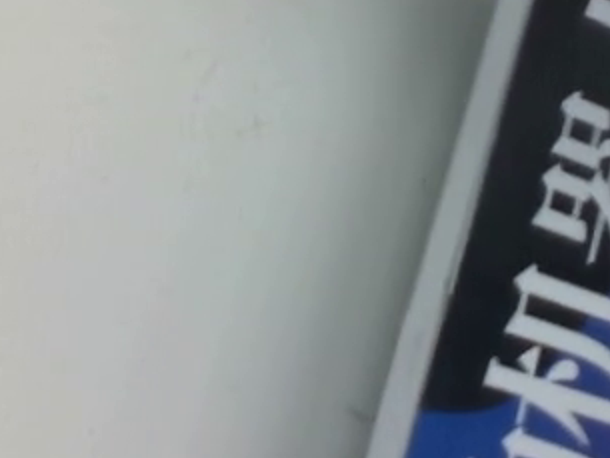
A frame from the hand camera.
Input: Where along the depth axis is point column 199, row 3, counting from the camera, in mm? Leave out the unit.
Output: 257
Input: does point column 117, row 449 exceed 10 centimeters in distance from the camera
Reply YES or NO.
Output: YES
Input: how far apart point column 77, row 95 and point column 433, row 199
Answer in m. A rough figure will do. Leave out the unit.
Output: 0.08
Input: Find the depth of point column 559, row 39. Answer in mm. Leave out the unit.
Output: 229
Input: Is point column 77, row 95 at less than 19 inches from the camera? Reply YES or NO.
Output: YES
